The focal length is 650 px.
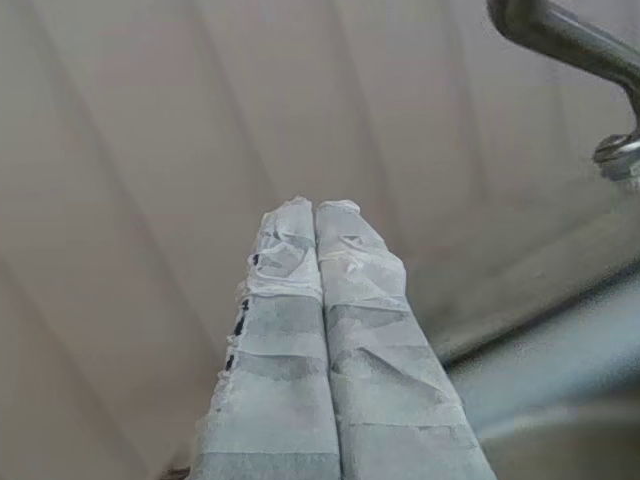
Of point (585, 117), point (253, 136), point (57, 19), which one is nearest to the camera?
point (57, 19)

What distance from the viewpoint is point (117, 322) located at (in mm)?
376

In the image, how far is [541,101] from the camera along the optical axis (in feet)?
1.546

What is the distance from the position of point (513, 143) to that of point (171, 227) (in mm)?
254

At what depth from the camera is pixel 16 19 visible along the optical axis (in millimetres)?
285

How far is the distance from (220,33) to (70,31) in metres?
0.077

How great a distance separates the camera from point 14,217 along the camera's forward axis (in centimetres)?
31.7

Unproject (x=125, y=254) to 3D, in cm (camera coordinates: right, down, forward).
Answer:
(-11.0, 0.8, 36.0)

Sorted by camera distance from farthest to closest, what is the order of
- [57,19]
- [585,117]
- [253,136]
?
1. [585,117]
2. [253,136]
3. [57,19]

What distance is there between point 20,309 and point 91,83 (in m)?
0.127

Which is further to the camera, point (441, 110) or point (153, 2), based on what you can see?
point (441, 110)

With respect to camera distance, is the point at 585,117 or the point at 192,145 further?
the point at 585,117

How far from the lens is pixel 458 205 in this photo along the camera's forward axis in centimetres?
48.3

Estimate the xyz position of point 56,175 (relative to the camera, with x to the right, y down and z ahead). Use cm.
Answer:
(-13.4, -3.3, 32.1)

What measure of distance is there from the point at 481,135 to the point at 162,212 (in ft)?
0.751

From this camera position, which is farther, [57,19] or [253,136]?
[253,136]

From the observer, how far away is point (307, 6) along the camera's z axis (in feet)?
1.174

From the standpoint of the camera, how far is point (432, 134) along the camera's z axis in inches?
17.35

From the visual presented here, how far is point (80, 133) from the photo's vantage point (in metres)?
0.320

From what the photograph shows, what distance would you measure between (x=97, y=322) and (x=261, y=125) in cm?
14.8

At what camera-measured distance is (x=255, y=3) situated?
343mm

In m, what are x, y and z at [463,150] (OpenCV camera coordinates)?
(0.097, -0.061, 0.460)
